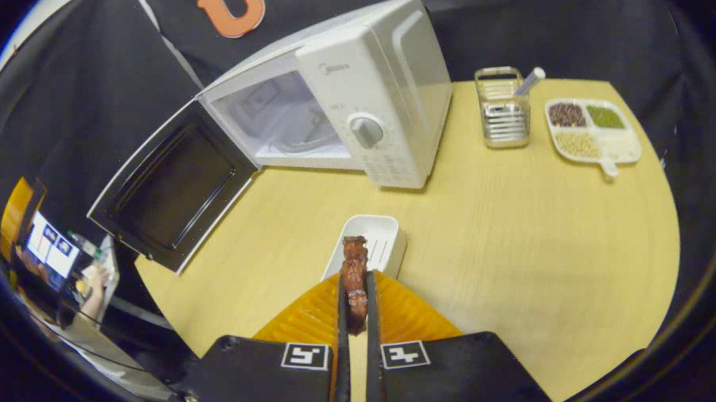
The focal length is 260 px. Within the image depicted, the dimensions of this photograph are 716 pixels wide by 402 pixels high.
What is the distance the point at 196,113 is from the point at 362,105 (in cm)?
39.7

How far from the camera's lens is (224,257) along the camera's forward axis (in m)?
0.465

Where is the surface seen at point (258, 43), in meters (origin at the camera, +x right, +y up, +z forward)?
(-0.341, 0.604, 0.669)

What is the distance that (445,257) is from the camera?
298 millimetres

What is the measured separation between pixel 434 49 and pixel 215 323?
2.288 ft

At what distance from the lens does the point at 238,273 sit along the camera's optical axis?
0.421m

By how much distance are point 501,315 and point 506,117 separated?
0.324m

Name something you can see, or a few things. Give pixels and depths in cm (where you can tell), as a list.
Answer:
- microwave [383, 98]: 23.9 cm
- metal rack [502, 114]: 34.1 cm
- small white dish [382, 241]

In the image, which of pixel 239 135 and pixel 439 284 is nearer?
pixel 439 284

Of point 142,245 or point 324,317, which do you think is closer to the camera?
point 324,317

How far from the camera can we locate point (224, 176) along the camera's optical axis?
0.538 meters

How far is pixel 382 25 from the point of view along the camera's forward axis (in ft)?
0.698

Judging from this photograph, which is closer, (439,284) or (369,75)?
(369,75)

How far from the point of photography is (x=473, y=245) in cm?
29.1

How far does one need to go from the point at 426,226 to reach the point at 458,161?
13.5cm

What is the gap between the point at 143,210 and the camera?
397mm

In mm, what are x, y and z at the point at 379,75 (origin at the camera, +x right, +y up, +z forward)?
(22, 137, 221)

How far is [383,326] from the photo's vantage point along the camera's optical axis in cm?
9.6
